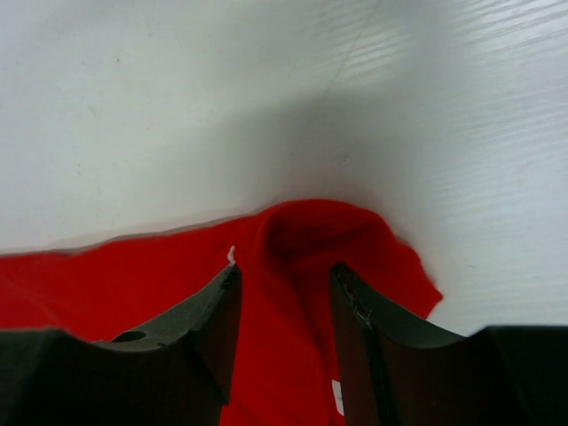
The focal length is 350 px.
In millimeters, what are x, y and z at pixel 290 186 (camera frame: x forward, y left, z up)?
(167, -1, 14)

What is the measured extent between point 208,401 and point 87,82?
165mm

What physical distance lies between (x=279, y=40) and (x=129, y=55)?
73 mm

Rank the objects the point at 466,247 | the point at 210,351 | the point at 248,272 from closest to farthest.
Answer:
the point at 210,351 → the point at 466,247 → the point at 248,272

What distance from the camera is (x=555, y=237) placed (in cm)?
14.2

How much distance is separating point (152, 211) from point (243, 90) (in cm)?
9.3

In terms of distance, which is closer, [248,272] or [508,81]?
[508,81]

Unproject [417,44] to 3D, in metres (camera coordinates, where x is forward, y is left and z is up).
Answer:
(0.124, -0.046, 0.061)

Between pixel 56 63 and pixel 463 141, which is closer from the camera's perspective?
pixel 463 141

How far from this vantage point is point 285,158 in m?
0.161

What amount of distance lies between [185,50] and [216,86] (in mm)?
20

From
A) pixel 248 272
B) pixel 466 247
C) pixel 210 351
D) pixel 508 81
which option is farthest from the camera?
pixel 248 272

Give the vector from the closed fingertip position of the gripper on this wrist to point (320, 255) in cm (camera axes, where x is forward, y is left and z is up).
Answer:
(2.2, -1.8, 0.4)

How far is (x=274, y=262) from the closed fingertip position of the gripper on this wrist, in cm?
2.7

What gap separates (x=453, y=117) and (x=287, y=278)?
10.5 cm

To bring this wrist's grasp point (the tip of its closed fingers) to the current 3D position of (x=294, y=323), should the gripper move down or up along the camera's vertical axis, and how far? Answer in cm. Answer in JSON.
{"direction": "down", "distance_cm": 3.5}

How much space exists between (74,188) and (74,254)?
5.5cm

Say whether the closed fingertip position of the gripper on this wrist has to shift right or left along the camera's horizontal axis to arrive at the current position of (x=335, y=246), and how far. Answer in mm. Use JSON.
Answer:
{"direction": "right", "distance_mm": 24}

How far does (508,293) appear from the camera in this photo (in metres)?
0.159

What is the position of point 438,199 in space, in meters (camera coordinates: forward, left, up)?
(0.149, -0.064, 0.007)

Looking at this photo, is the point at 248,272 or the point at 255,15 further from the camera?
the point at 248,272

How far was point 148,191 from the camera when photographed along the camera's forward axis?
0.637 ft

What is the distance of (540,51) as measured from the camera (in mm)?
115

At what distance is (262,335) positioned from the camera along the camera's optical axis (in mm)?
201

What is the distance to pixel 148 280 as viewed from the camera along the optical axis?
21.7 centimetres

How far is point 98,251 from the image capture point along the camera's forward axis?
22.4cm

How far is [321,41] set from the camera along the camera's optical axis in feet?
0.436
